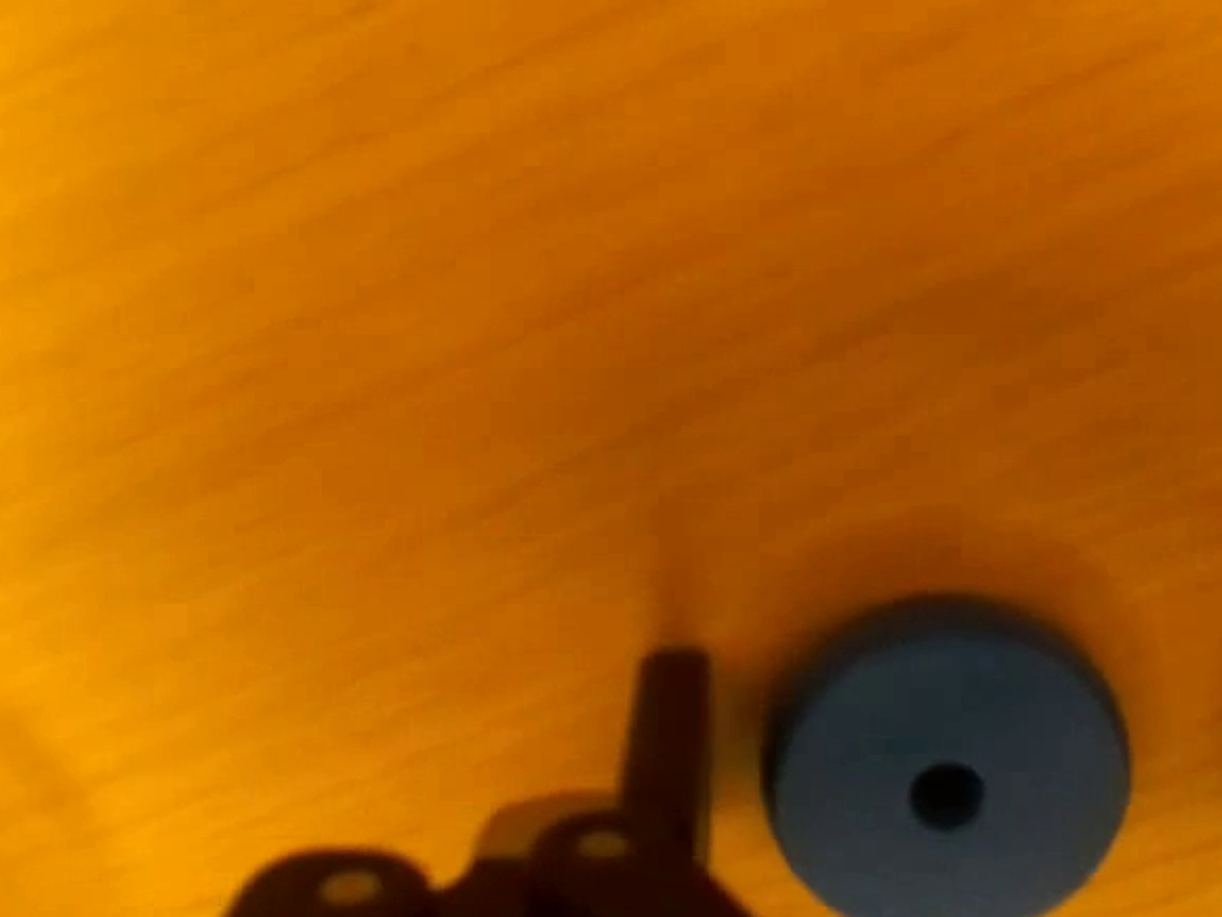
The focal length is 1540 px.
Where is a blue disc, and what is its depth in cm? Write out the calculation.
Location: (945, 754)
Edge pixels: (764, 769), (1128, 769)
Apparent span = 1128 - 764 = 364 px
True span: about 3.8 cm
Distance from the camera = focal length * true span / apparent span = 1540 * 3.8 / 364 = 16.1 cm
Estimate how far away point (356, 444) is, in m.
0.156
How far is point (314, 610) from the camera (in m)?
0.163
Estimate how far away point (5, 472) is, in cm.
15.8
